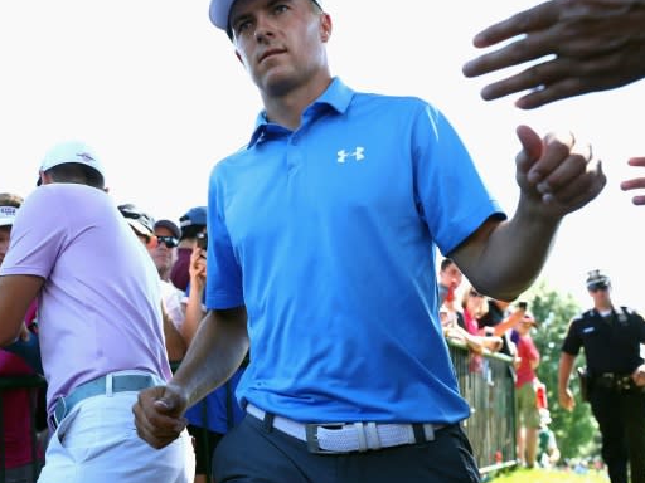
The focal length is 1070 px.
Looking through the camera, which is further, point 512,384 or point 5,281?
point 512,384

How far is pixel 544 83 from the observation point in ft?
5.50

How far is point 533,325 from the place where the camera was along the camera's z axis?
556 inches

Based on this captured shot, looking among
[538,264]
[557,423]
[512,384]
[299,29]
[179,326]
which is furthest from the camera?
[557,423]

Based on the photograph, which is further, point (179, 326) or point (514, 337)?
point (514, 337)

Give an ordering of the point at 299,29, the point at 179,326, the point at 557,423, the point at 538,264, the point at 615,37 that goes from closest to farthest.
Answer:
the point at 615,37 < the point at 538,264 < the point at 299,29 < the point at 179,326 < the point at 557,423

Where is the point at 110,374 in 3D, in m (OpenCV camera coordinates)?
(-0.64, 0.40, 3.25)

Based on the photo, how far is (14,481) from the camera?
4667 mm

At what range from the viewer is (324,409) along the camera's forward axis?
2598 mm

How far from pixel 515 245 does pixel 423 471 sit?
1.93 feet

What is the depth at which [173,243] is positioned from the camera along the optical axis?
7.03 meters

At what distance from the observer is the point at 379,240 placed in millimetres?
2630

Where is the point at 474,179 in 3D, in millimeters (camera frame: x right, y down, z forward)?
(372, -153, 2627)

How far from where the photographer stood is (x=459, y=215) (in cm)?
258

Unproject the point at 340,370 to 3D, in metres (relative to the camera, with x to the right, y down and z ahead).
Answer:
(0.04, 0.31, 2.61)

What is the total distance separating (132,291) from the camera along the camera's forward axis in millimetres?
3441

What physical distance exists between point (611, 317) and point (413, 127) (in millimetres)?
8501

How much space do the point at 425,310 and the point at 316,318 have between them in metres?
0.27

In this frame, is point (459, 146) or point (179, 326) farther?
point (179, 326)

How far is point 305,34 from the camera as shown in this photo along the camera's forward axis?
313cm

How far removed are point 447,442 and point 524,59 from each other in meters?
1.20

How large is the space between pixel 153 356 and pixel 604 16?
221cm

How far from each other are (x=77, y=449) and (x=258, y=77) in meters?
1.20
